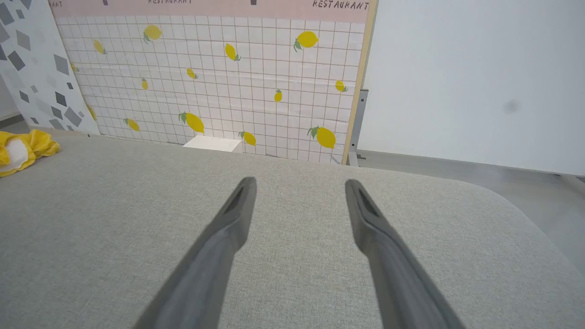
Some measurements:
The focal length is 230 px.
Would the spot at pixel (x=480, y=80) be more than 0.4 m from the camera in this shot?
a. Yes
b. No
a.
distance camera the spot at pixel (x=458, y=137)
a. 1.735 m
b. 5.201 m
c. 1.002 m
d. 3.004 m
c.
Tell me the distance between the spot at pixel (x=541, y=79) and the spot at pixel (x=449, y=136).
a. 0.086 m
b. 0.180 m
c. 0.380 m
c.
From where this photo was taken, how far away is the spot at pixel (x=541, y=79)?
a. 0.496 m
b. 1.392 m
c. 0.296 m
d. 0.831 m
d.
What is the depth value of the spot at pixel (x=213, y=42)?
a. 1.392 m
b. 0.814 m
b.
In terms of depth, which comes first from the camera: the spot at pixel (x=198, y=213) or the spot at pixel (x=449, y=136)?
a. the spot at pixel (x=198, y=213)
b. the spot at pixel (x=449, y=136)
a.
